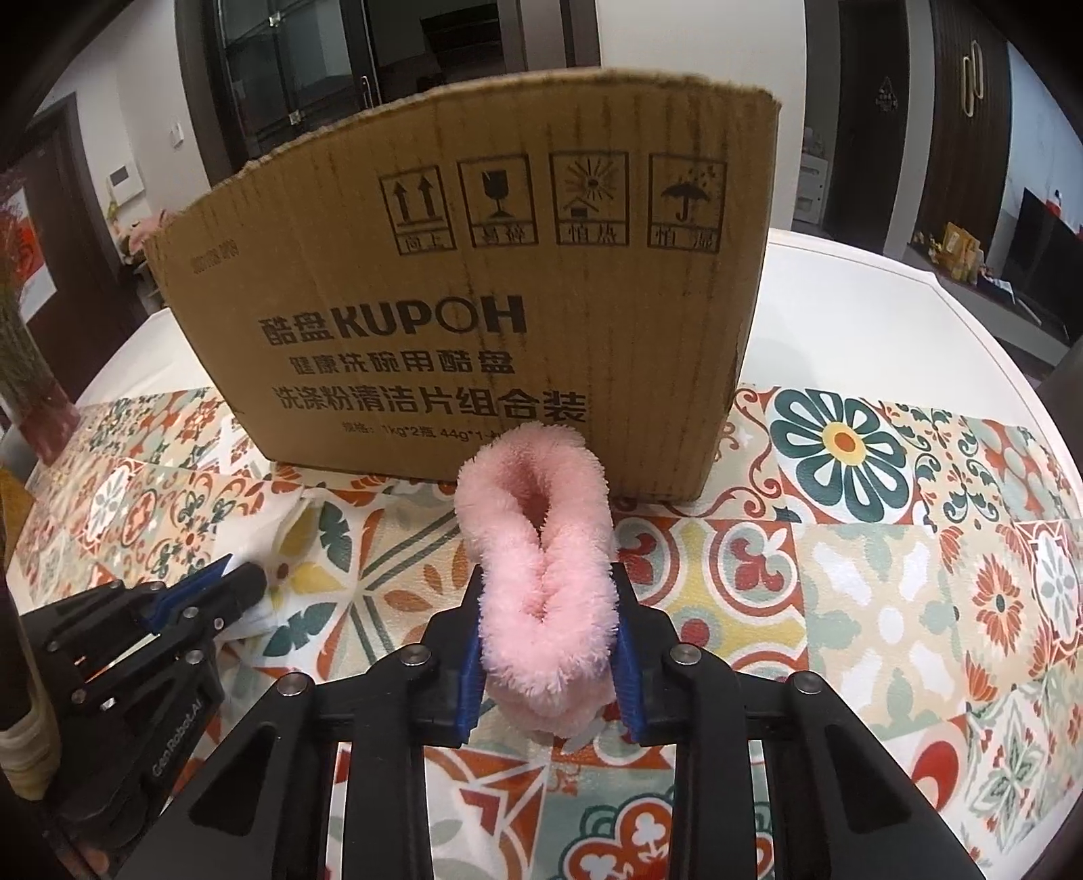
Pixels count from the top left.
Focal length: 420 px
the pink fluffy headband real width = 3.1 cm
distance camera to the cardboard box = 10.4 cm
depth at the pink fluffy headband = 9.9 cm
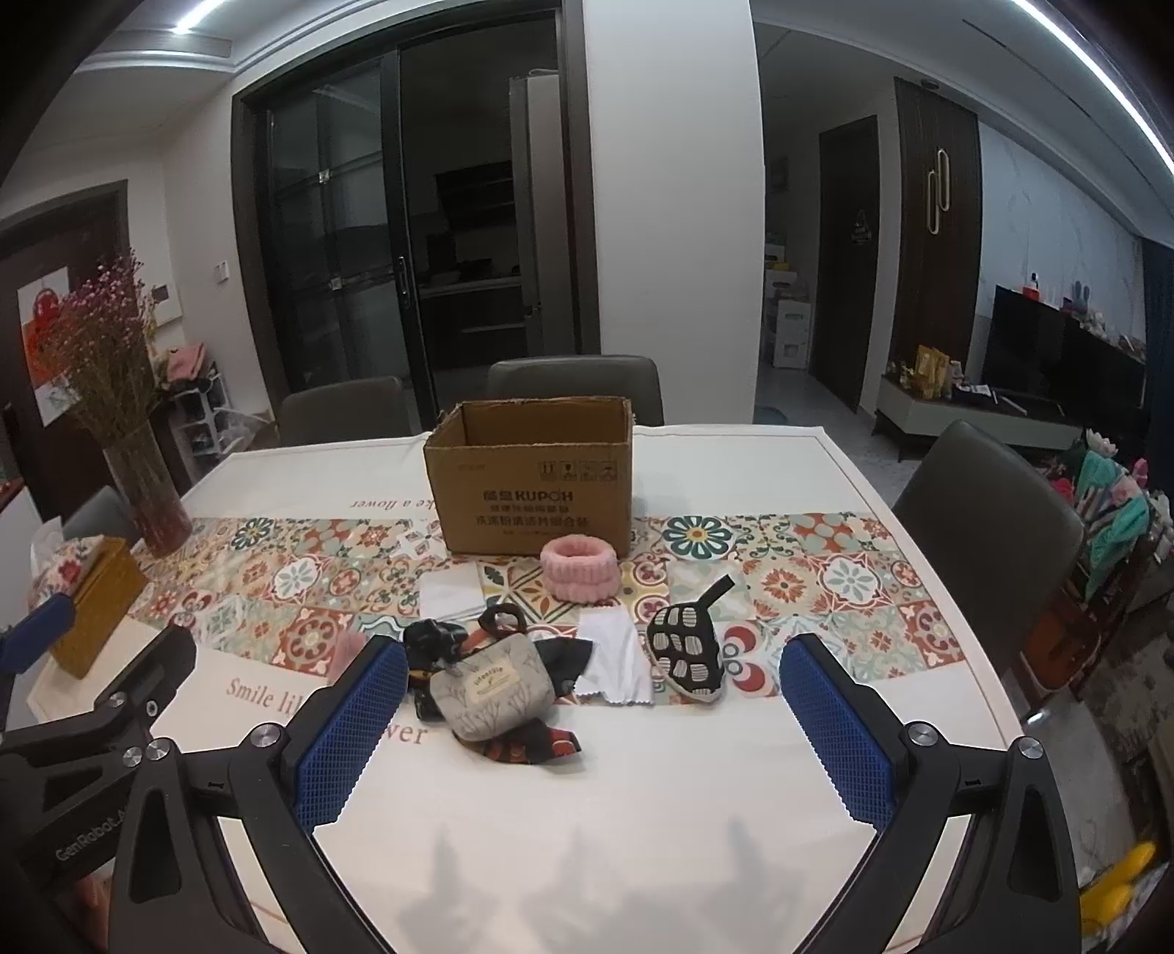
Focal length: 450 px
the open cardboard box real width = 22.8 cm
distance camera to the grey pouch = 34.7 cm
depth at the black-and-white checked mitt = 36.1 cm
